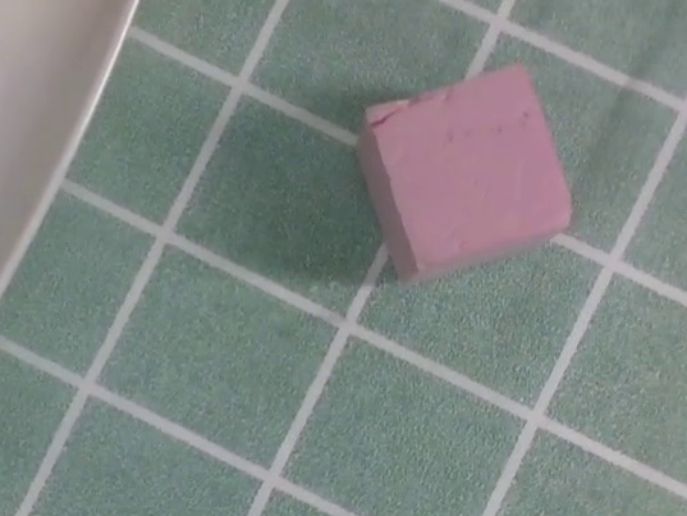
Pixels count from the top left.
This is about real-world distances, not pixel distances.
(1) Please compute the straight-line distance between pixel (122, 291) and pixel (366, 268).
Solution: Around 2 inches.
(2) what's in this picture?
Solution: a pink cube sits on a green surface with a white grid, with the edge of something pale and smooth at the upper left.
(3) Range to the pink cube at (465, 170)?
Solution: About 9 inches.
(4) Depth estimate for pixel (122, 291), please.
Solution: Roughly 10 inches.
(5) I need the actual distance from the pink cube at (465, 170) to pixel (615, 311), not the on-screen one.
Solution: roughly 2 inches
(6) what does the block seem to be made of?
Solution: maybe painted wood or foam, hard to tell
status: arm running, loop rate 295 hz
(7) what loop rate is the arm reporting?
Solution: 295 hz
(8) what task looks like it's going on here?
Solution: it looks like the gripper may be about to pick up the cube, though nothing is being held yet.
